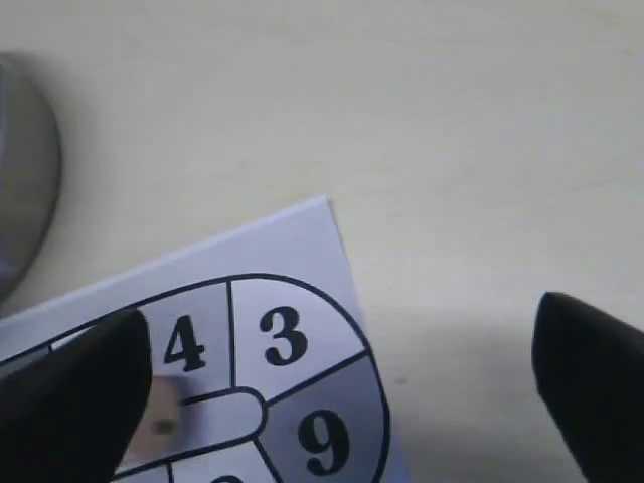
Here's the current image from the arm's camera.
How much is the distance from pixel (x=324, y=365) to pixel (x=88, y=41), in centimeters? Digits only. 21.7
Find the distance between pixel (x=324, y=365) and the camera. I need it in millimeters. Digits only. 193
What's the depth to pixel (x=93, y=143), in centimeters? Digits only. 25.5
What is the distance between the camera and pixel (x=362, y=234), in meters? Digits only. 0.200
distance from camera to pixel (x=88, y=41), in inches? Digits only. 10.8
